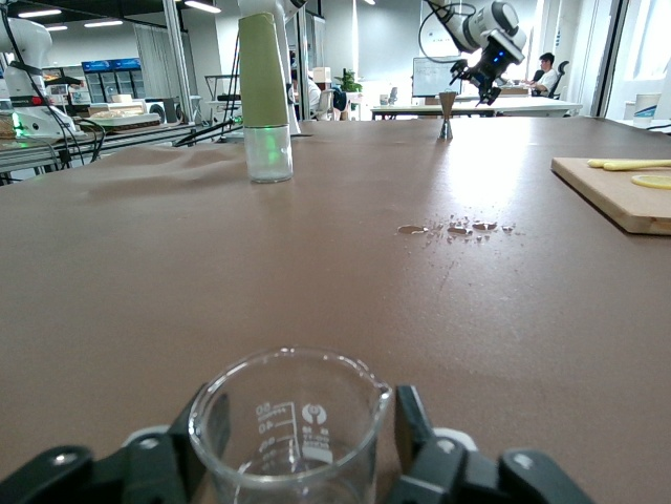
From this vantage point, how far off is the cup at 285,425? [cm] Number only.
15.1
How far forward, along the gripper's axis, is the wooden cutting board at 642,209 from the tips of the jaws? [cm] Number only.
22.3
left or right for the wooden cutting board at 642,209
right
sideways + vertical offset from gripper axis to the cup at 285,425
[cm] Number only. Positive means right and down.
(-0.9, 0.3)
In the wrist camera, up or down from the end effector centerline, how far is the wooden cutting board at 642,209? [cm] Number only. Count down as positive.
-7.6
